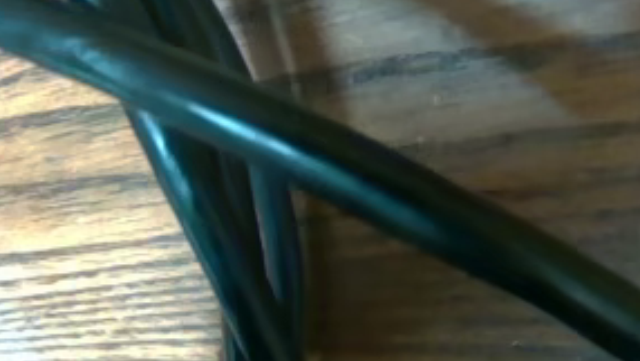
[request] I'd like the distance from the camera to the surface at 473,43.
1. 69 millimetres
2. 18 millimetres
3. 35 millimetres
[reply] 1
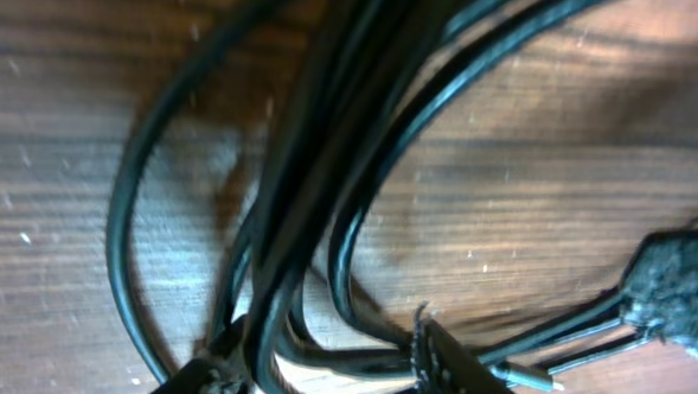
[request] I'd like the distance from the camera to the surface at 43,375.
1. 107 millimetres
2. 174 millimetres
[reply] 1
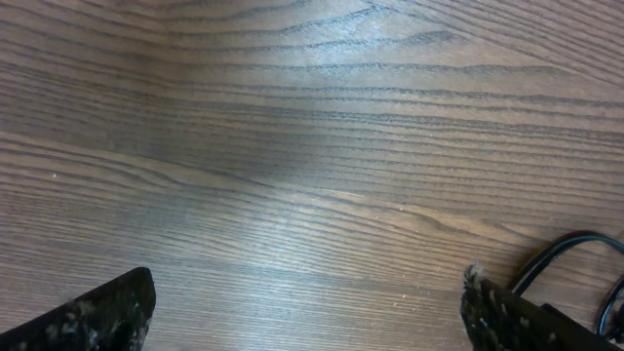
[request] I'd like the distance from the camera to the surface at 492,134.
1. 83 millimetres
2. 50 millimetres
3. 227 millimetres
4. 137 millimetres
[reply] 3
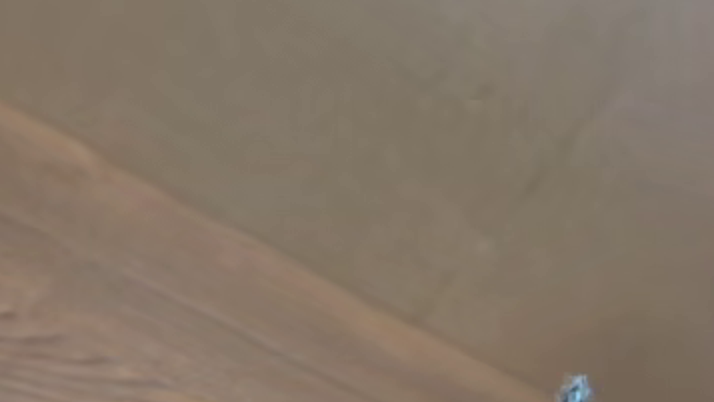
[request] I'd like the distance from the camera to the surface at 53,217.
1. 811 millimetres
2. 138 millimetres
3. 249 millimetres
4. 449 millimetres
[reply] 4
